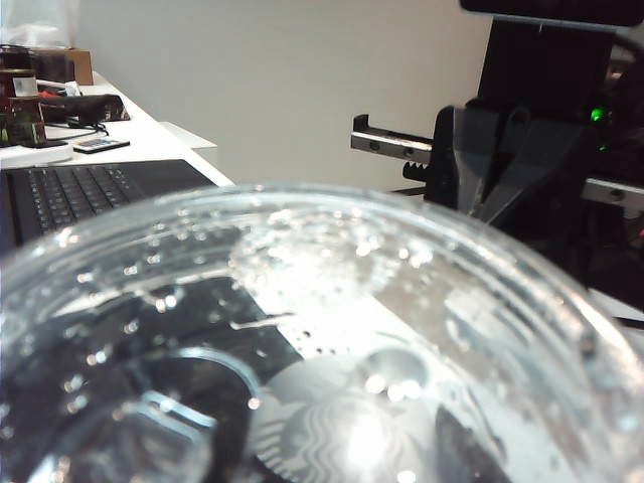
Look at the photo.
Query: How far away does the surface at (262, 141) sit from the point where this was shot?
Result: approximately 1.77 m
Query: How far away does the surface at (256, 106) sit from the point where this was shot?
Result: approximately 1.70 m
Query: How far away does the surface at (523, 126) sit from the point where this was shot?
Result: approximately 0.22 m
